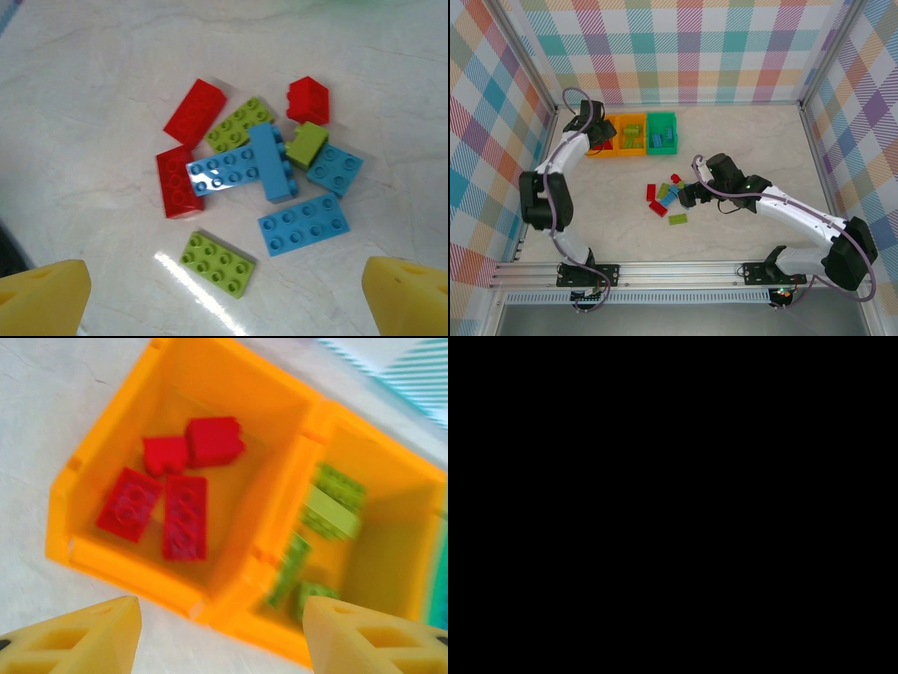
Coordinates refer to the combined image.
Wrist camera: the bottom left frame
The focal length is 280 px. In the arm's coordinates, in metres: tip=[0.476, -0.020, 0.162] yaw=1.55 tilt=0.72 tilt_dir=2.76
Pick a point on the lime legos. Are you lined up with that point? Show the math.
Lime legos: pixel (326, 506)
Where the gripper would land if lowered vertically: (180, 589)
Error right in the image ≈ 0.122 m
Error up in the image ≈ 0.063 m
Image right, in the arm's axes = (cos(yaw), sin(yaw)) = (cos(1.55), sin(1.55)) = (0.021, 1.000)
Image up, in the arm's axes = (-sin(yaw), cos(yaw)) = (-1.000, 0.021)
Move = error right · image right + error up · image up = 0.122 · (0.021, 1.000) + 0.063 · (-1.000, 0.021) = (-0.060, 0.123) m
Target = tip + move = (0.476, -0.020) + (-0.060, 0.123) = (0.416, 0.103) m
Distance to move = √((-0.060)² + 0.123²) = 0.137 m
Lined up (within 0.02 m)? 0.137 ≥ 0.02, so no
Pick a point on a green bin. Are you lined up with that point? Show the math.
Green bin: pixel (441, 579)
Where the gripper would land if lowered vertically: (180, 589)
Error right in the image ≈ 0.179 m
Error up in the image ≈ 0.004 m
Image right, in the arm's axes = (cos(yaw), sin(yaw)) = (cos(1.55), sin(1.55)) = (0.021, 1.000)
Image up, in the arm's axes = (-sin(yaw), cos(yaw)) = (-1.000, 0.021)
Move = error right · image right + error up · image up = 0.179 · (0.021, 1.000) + 0.004 · (-1.000, 0.021) = (0.000, 0.179) m
Target = tip + move = (0.476, -0.020) + (0.000, 0.179) = (0.476, 0.159) m
Distance to move = √(0.000² + 0.179²) = 0.179 m
Lined up (within 0.02 m)? 0.179 ≥ 0.02, so no
